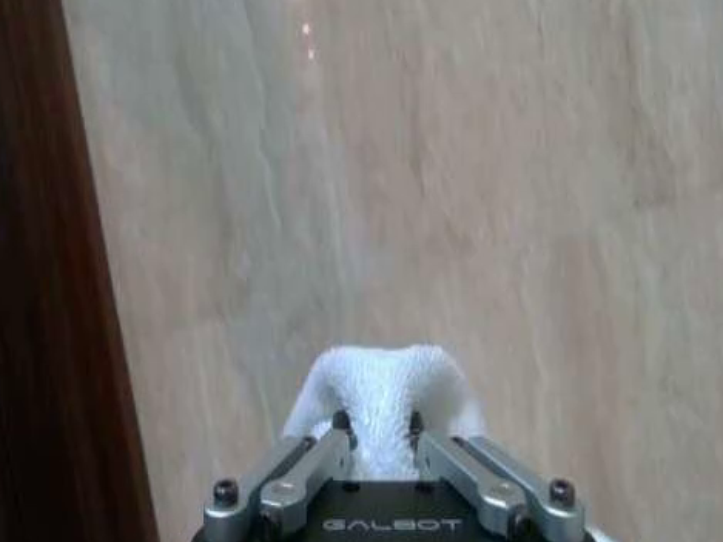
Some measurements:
**Give a pixel on the towel, and its distance along the optical axis in centimetres.**
[376, 382], 20 centimetres

**Depth reading at point [107, 82]? Use centimetres. Roughly is fine.**
It's about 41 centimetres away.

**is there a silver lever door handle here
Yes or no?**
No

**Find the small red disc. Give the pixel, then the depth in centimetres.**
I don't see a small red disc.

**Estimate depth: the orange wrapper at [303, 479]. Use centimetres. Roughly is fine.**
I'd need a view that shows the orange wrapper, and this one doesn't.

**Find the depth of point [141, 385]. Use centimetres. Roughly is fine.**
Estimated at 43 centimetres.

